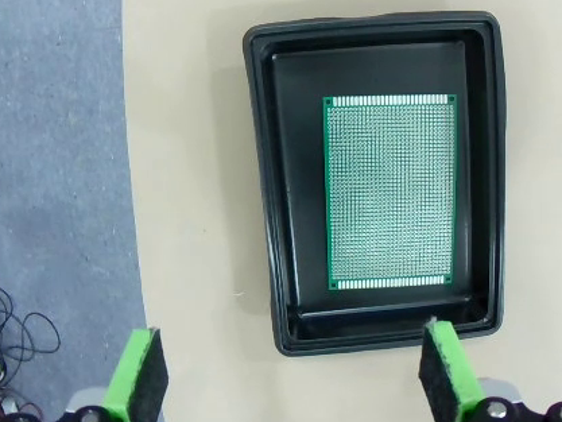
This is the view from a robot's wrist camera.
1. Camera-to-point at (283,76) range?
approx. 268 millimetres
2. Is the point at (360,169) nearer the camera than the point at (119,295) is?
yes
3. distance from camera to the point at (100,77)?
approx. 1122 millimetres
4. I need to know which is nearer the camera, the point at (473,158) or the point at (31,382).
the point at (473,158)
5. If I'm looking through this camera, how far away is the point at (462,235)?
approx. 288 millimetres
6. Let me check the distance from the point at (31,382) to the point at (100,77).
approx. 1013 millimetres
